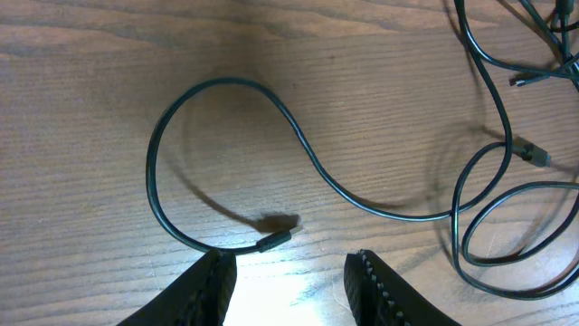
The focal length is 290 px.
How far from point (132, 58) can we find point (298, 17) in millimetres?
122

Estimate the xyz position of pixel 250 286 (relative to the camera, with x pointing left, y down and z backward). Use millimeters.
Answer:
(30, 89, -213)

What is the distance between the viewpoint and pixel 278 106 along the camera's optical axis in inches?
8.60

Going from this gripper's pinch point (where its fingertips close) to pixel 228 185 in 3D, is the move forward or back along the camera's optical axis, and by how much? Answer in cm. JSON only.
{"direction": "forward", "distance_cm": 11.5}

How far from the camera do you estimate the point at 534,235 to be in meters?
0.27

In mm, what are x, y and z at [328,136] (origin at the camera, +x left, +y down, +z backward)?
(-28, -21, -227)

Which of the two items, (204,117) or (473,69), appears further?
(473,69)

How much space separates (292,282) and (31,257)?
0.17m

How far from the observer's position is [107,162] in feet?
0.64

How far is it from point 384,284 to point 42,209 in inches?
8.49

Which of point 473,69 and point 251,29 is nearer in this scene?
point 251,29

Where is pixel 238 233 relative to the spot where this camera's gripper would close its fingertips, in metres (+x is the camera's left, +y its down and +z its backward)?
(0.038, 0.016, -0.116)

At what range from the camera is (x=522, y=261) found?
0.26m

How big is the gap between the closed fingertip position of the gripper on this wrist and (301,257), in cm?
13.1

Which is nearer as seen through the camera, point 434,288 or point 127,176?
point 127,176

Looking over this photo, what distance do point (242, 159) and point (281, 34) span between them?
0.10m

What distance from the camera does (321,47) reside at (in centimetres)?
22.6

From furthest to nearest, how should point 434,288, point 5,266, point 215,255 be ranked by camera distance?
point 434,288, point 5,266, point 215,255

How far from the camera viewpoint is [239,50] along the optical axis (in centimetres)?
21.3

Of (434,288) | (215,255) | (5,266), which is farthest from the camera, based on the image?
(434,288)

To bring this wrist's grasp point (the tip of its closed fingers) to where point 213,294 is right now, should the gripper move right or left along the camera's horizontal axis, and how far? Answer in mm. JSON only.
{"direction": "left", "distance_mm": 22}

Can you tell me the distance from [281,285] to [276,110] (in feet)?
0.42

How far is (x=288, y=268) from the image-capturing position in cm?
21.9

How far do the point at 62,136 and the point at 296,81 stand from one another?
0.16m

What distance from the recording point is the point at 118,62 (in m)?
0.20

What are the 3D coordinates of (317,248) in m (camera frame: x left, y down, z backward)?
(-0.020, 0.065, -0.223)

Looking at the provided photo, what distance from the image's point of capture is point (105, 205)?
0.636 feet
